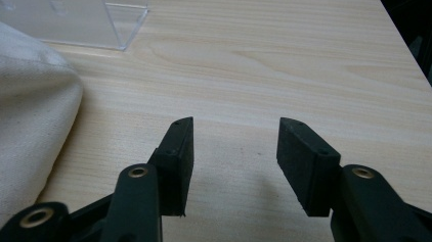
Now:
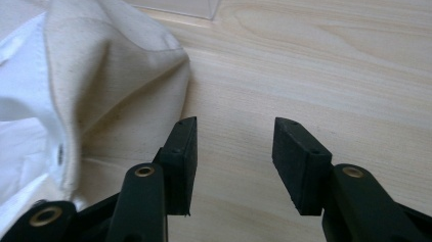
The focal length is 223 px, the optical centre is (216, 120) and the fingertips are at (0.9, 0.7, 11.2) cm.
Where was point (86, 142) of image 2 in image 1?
out of view
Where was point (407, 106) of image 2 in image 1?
[333, 118]
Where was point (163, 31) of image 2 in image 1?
[47, 49]
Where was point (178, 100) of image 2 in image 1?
[57, 127]
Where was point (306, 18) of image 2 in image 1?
[222, 46]
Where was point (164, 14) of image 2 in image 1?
[71, 48]
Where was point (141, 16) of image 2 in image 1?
[23, 37]
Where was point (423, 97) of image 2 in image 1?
[345, 108]
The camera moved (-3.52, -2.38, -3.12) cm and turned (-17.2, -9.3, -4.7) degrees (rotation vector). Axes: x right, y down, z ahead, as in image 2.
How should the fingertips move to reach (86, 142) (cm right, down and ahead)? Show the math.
In image 1: out of view, so can't triangulate
Depth ≈ 11.4 cm
Right of the camera = (x - centre x) · depth / focal length = (86 - 216) · 11.4 / 223 = -6.6 cm
Down from the camera = (y - centre y) · depth / focal length = (142 - 120) · 11.4 / 223 = 1.1 cm
Offset = (right, down, depth) - fingertips = (-6.6, 1.1, 11.4) - (0.9, 0.7, 11.2) = (-7.5, 0.4, 0.2) cm
Between the fingers? no
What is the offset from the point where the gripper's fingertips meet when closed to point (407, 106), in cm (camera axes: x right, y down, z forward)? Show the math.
In image 1: (333, 118)
Lens distortion: small
Corrected for the turn = (333, 118) rotated by (17.2, 9.3, 4.7) degrees = (394, 58)
Parallax in y = 58 - 106 = -48 px
Pixels from centre = 58 - 120 = -62 px
Depth = (focal length · move down - pixels from centre · move ahead) / parallax = (223 · (-2.38) - (-62) · (-3.12)) / (-48) = (-530.74 - 193.44) / (-48) = -724.18 / (-48) = 15.1 cm
Right of the camera ≈ 13.1 cm
Down from the camera ≈ -0.9 cm
Offset = (right, down, depth) - fingertips = (13.1, -0.9, 15.1) - (0.9, 0.7, 11.2) = (12.2, -1.6, 3.9) cm
Between the fingers? no
